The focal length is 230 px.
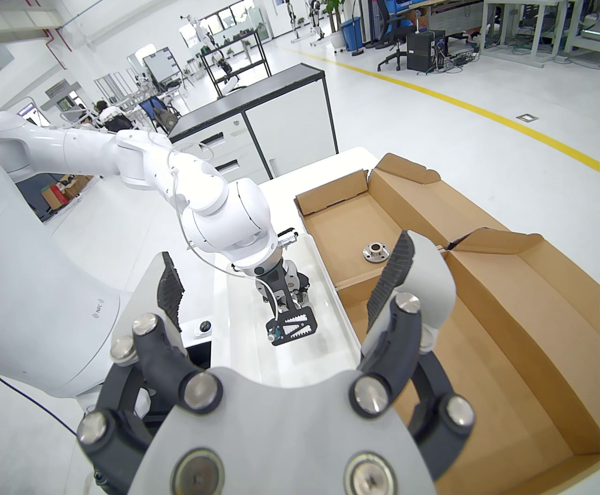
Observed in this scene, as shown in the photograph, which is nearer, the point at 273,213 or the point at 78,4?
the point at 273,213

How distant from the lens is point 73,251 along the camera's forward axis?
2.566 m

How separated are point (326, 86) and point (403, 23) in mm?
3791

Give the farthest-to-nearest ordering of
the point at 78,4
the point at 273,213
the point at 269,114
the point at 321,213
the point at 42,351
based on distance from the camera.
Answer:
1. the point at 78,4
2. the point at 269,114
3. the point at 273,213
4. the point at 321,213
5. the point at 42,351

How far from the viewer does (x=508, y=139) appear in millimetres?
1578

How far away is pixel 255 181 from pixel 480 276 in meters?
0.999

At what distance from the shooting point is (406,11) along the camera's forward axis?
2.928 m

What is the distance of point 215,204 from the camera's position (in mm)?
267

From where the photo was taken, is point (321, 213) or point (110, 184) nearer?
point (321, 213)

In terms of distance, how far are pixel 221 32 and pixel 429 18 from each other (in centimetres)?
459.2

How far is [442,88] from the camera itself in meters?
2.417

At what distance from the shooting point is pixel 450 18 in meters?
2.688

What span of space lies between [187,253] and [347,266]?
66.43 inches

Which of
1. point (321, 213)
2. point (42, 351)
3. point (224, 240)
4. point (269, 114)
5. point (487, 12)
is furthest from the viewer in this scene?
point (487, 12)

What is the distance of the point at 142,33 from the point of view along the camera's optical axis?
4888 millimetres

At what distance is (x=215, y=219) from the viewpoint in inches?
10.97

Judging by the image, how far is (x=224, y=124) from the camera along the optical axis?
966 mm

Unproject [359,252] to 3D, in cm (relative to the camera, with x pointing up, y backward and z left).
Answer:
(-3.4, -51.9, -16.2)

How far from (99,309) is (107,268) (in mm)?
2170

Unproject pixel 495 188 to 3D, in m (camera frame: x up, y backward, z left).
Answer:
(0.321, -1.360, -1.326)

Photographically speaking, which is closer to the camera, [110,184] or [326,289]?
[326,289]

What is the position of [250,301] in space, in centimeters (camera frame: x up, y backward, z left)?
(-14.8, -52.8, 9.1)

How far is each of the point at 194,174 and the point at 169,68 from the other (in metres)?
6.735
